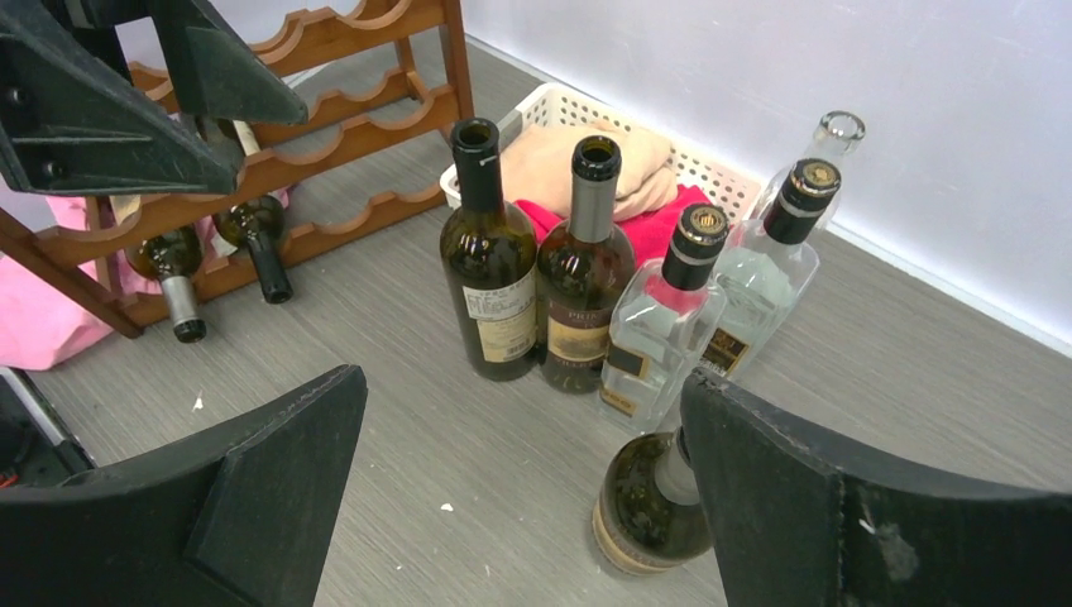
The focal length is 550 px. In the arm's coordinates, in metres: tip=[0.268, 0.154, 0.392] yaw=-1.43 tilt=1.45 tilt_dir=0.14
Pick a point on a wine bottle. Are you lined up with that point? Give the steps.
Wine bottle: at (649, 525)
Going straight down, the gripper lands at: (528, 570)
Error right in the image ≈ 0.068 m
Error up in the image ≈ -0.004 m
Image right, in the arm's axes = (cos(yaw), sin(yaw)) = (cos(-1.43), sin(-1.43)) = (0.140, -0.990)
Image up, in the arm's axes = (-sin(yaw), cos(yaw)) = (0.990, 0.140)
Move = error right × image right + error up × image up = 0.068 × (0.140, -0.990) + (-0.004) × (0.990, 0.140) = (0.006, -0.068) m
Target = tip + move = (0.268, 0.154) + (0.006, -0.068) = (0.274, 0.086) m
Distance to move = √(0.006² + (-0.068)²) = 0.068 m
Lined up (within 0.02 m)? 0.068 ≥ 0.02, so no
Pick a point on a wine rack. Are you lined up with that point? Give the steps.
Wine rack: at (321, 37)
Going straight down, the gripper lands at: (528, 570)
Error right in the image ≈ -0.165 m
Error up in the image ≈ 0.366 m
Image right, in the arm's axes = (cos(yaw), sin(yaw)) = (cos(-1.43), sin(-1.43)) = (0.140, -0.990)
Image up, in the arm's axes = (-sin(yaw), cos(yaw)) = (0.990, 0.140)
Move = error right × image right + error up × image up = -0.165 × (0.140, -0.990) + 0.366 × (0.990, 0.140) = (0.339, 0.215) m
Target = tip + move = (0.268, 0.154) + (0.339, 0.215) = (0.607, 0.369) m
Distance to move = √(0.339² + 0.215²) = 0.401 m
Lined up (within 0.02 m)? 0.401 ≥ 0.02, so no
